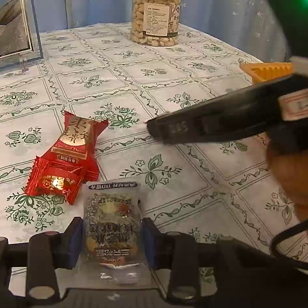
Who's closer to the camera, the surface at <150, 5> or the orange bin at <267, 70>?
the orange bin at <267, 70>
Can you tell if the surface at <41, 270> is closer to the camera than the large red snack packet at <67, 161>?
yes
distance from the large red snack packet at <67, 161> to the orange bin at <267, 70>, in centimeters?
about 27.2 centimeters
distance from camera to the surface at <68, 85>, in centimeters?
about 30.3 centimeters
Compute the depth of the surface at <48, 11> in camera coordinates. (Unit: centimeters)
about 50.1 centimeters
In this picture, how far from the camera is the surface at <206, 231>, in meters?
about 0.175 meters
